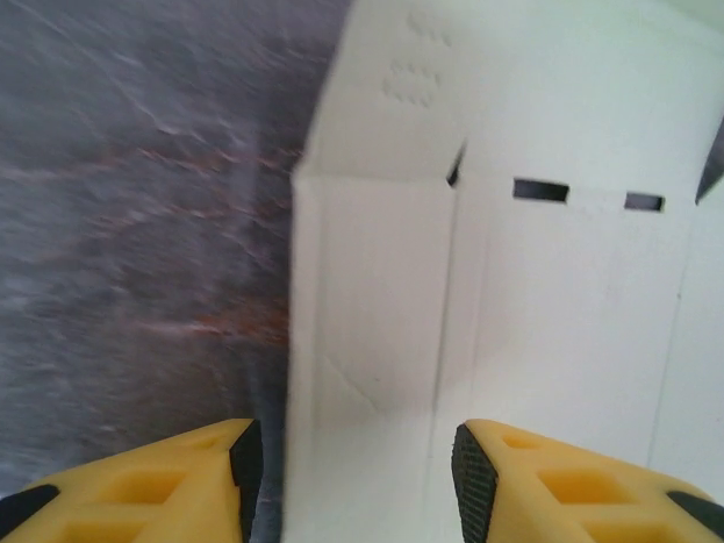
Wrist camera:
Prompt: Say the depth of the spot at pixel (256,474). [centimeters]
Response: approx. 9.2 centimeters

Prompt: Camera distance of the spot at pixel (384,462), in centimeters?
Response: approx. 11.6 centimeters

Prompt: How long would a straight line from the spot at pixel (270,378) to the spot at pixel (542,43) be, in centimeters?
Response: approx. 10.4 centimeters

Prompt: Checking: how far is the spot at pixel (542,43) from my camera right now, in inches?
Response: approx. 4.5 inches

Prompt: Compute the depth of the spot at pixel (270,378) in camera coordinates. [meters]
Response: approx. 0.100 meters

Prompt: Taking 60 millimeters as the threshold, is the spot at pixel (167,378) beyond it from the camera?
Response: yes

